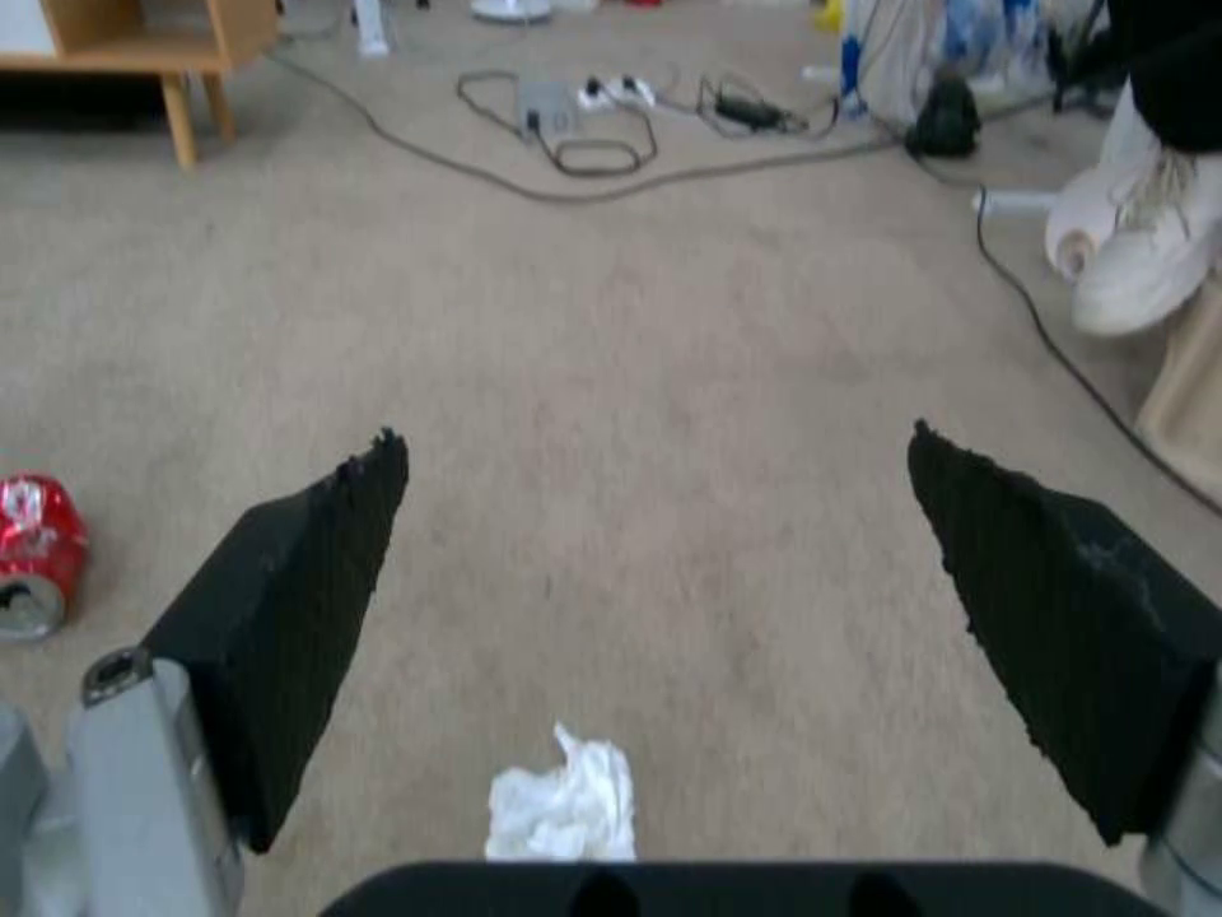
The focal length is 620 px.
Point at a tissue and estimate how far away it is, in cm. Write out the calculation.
Location: (564, 805)
Edge pixels: (489, 792), (633, 792)
Apparent span = 633 - 489 = 144 px
Actual span ≈ 10.8 cm
Depth = focal length × actual span / apparent span = 620 × 10.8 / 144 = 46.5 cm
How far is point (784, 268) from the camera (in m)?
1.10
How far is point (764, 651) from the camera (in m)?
0.57
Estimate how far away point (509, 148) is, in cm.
145.4
